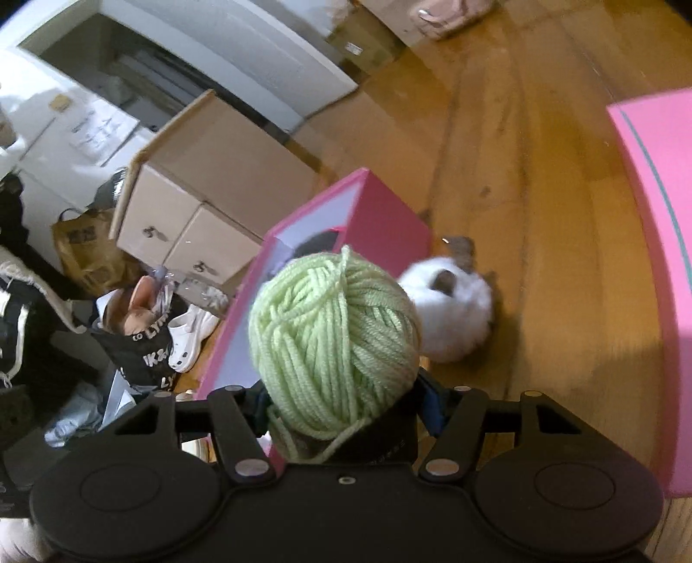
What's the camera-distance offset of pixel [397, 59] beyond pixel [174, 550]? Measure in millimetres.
From the camera, pixel [397, 59] is more distant than pixel [174, 550] by 980 millimeters.
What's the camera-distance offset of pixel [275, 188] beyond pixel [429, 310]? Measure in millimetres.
From the camera, pixel [275, 188] is more distant than pixel [429, 310] by 495 millimeters.
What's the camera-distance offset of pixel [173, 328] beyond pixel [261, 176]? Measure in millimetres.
From the camera, pixel [173, 328] is more distant than pixel [261, 176] by 137 millimeters.
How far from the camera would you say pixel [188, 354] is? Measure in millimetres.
From the viewpoint of this photo, pixel [188, 354] is 818 millimeters away.
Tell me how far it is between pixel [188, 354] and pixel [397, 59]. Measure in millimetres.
The segment joining pixel [188, 354] and pixel [397, 59] has a length of 1304 millimeters.
